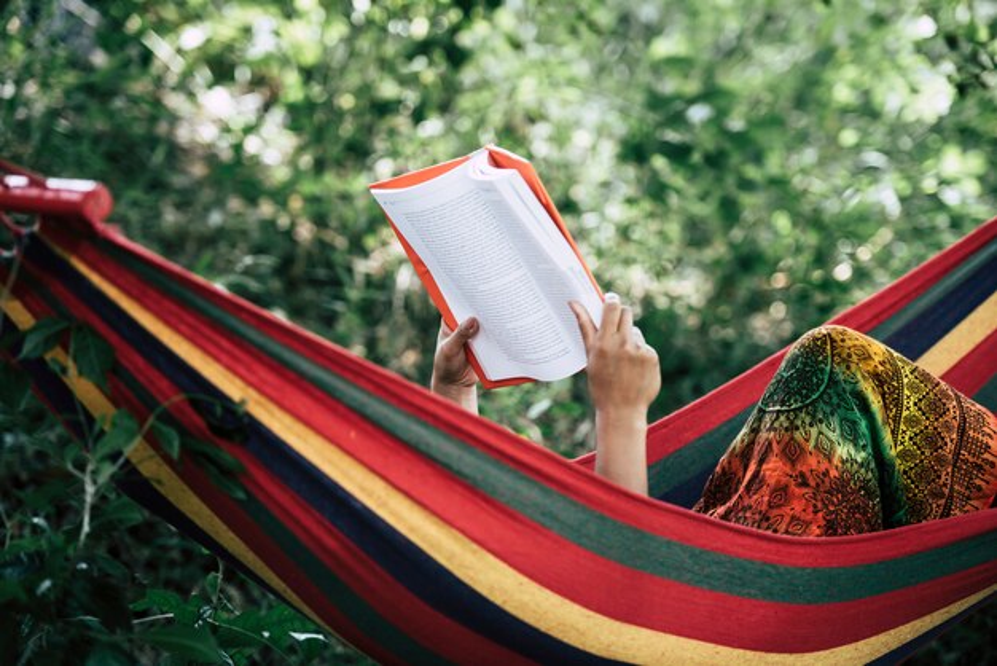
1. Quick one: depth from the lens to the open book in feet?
4.6 feet
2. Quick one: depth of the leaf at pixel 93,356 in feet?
4.3 feet
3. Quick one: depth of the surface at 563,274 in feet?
4.5 feet
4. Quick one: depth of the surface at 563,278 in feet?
4.5 feet
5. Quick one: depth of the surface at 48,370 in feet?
4.6 feet
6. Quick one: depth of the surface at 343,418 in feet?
4.3 feet
